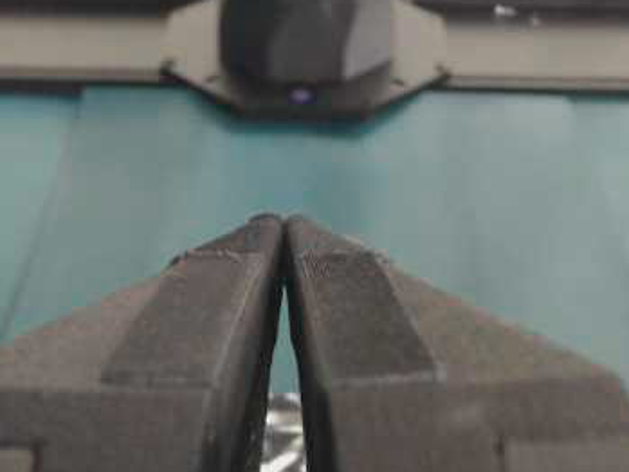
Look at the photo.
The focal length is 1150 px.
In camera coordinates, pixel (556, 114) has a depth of 788 mm.
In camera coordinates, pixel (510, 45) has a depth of 888 mm.
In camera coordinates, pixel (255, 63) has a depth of 780 mm.
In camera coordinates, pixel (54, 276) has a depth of 620 mm.
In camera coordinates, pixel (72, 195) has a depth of 688 mm.
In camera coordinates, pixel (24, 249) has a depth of 649 mm.
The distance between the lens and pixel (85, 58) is 846 mm.
